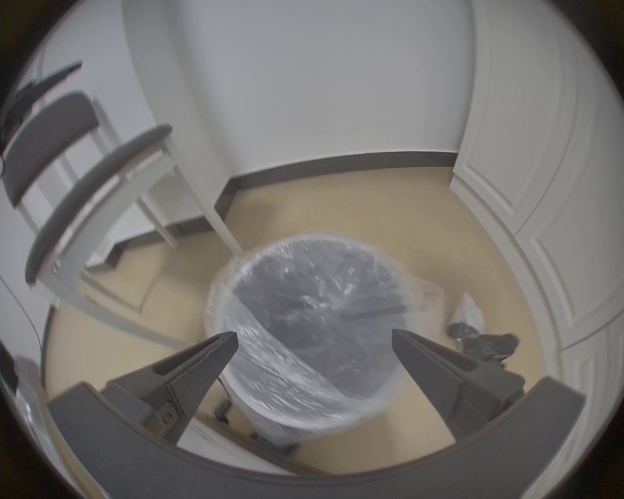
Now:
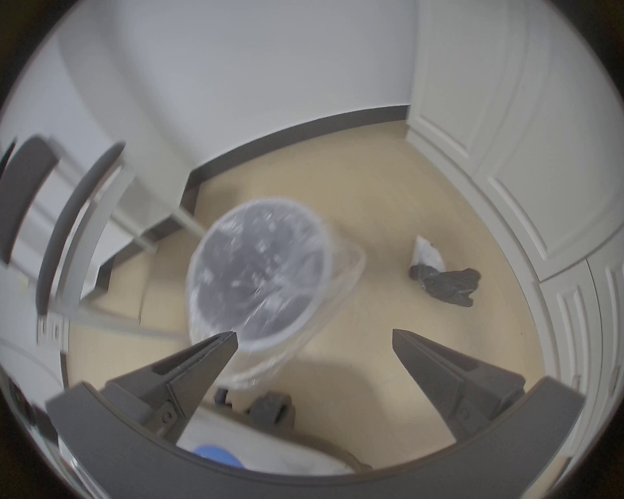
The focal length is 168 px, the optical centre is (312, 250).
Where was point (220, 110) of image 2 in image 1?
[274, 123]
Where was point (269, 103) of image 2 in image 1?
[324, 127]
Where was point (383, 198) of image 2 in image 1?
[426, 246]
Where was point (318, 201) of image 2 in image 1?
[360, 237]
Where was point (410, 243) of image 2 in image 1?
[453, 298]
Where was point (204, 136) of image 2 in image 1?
[252, 145]
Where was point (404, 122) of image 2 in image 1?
[450, 170]
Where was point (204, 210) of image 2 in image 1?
[236, 218]
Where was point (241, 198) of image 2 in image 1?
[277, 216]
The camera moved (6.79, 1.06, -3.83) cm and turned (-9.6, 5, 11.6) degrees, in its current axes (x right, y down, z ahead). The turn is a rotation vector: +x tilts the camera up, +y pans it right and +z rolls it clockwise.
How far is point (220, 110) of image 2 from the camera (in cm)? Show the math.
In image 1: (274, 123)
Lens distortion: too large to triangulate
Estimated depth ≈ 52.0 cm
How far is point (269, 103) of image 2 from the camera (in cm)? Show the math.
In image 1: (324, 127)
Lens distortion: too large to triangulate
Estimated depth ≈ 56.4 cm
